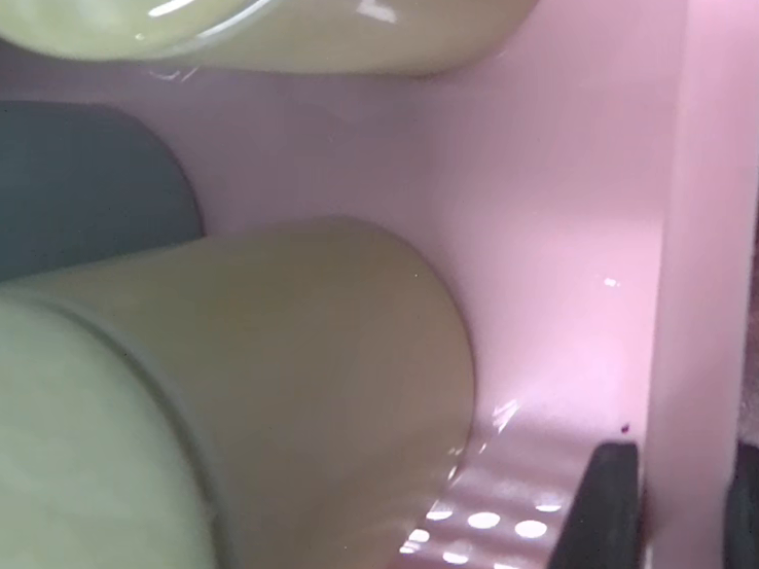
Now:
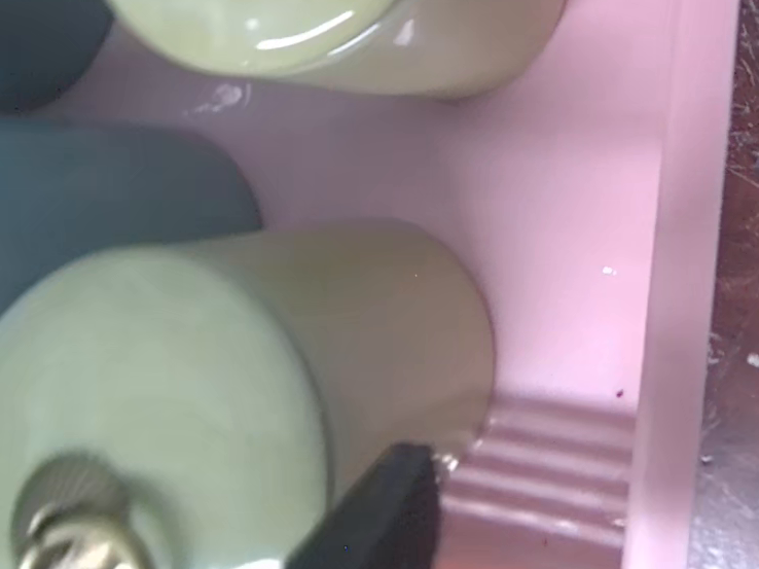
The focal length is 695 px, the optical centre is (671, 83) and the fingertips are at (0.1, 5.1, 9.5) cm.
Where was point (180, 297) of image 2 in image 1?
[18, 364]
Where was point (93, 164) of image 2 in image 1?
out of view
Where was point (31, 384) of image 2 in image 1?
out of view
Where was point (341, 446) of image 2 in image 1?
[243, 562]
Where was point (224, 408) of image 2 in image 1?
[70, 522]
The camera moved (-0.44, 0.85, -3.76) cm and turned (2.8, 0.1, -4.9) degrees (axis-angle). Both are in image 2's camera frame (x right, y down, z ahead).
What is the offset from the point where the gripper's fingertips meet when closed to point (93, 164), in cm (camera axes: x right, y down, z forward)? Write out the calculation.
Match in image 1: out of view, so can't triangulate
Depth by eye ~ 17.7 cm
Right of the camera ~ -14.8 cm
Down from the camera ~ 1.9 cm
From the fingertips = (right, down, depth) - fingertips = (-14.8, 1.9, 17.7) - (0.1, 5.1, 9.5) = (-14.9, -3.2, 8.2) cm
Would closing now pinch that exact spot? no
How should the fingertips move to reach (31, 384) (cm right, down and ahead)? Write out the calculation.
Match in image 1: out of view, so can't triangulate
Depth by eye ~ 12.6 cm
Right of the camera ~ -11.7 cm
Down from the camera ~ 5.1 cm
From the fingertips = (right, down, depth) - fingertips = (-11.7, 5.1, 12.6) - (0.1, 5.1, 9.5) = (-11.8, 0.0, 3.1) cm
Would closing now pinch that exact spot? no
